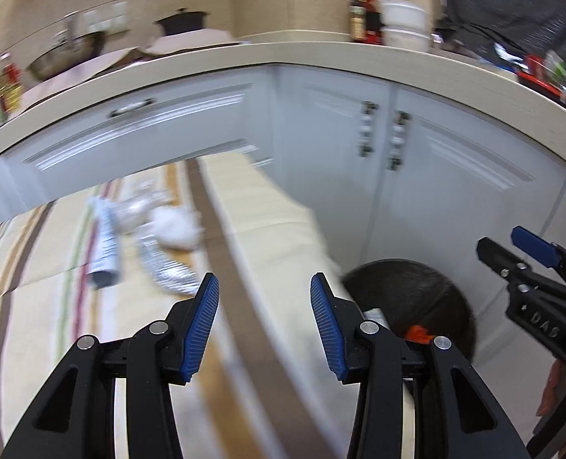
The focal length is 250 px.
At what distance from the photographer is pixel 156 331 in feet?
0.238

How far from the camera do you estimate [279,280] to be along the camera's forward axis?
205 mm

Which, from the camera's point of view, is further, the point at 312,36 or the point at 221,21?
the point at 221,21

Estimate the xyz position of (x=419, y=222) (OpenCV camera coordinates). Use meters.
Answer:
(0.273, -0.011, 0.455)

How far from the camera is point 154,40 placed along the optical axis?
75.8 centimetres

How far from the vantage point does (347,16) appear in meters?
0.678

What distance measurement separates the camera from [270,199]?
0.293 meters

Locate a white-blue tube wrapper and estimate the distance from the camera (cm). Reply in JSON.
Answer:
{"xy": [104, 244], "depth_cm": 20.1}

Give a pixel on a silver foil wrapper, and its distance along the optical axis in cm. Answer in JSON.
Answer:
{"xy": [168, 268], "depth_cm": 19.8}

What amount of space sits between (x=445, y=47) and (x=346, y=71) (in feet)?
1.857

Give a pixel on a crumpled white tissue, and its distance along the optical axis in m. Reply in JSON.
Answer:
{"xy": [178, 225], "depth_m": 0.218}

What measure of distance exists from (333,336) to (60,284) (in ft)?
0.901

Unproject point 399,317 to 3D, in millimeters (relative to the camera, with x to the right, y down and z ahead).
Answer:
(227, 172, 436)

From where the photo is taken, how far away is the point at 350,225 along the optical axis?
0.659 meters

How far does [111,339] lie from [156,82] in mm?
563

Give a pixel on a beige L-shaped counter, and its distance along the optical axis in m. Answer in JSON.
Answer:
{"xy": [306, 55], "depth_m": 0.486}

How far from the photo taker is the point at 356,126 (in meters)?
0.495

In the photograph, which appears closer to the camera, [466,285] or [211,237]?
[211,237]

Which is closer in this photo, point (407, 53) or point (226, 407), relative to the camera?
point (226, 407)

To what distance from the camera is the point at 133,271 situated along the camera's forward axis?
0.210 metres

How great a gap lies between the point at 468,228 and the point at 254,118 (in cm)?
62.5

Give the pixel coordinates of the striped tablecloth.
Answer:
[18,322]
